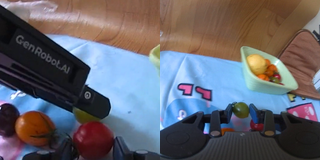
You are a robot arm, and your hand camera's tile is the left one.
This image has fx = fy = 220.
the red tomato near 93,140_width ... 1 inch
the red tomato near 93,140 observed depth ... 5 inches
